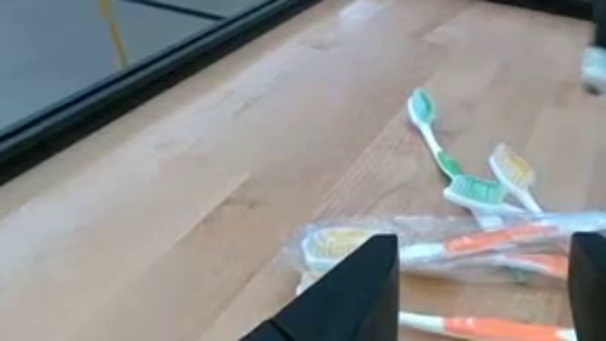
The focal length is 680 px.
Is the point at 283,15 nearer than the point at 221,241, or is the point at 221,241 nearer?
the point at 221,241

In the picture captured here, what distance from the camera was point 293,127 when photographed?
46.4cm

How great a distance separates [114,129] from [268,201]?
0.128 m

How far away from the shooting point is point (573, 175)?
1.353 feet

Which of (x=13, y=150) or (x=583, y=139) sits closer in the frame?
(x=13, y=150)

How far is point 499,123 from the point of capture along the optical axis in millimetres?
474

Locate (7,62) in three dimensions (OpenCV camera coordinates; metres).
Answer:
(-1.063, -0.401, 2.677)

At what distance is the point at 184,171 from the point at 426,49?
271 mm

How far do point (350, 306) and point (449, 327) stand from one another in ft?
0.751

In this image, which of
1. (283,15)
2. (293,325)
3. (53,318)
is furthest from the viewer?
(283,15)

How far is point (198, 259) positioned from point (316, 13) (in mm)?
378

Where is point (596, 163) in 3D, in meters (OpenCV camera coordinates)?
(0.193, -0.004, 0.426)

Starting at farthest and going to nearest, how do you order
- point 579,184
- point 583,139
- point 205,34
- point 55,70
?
point 55,70 → point 205,34 → point 583,139 → point 579,184

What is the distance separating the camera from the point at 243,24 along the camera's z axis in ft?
1.944

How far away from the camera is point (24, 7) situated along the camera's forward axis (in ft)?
10.491

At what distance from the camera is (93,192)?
39.7cm

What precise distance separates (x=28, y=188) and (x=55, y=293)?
9.4 centimetres

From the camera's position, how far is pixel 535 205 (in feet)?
1.188

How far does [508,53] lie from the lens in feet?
1.926

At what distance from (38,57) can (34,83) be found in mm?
243

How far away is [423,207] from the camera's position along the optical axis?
0.384m

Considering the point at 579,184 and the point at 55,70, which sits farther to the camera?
the point at 55,70

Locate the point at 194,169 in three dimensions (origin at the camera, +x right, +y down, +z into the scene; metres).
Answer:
(-0.062, -0.001, 0.419)
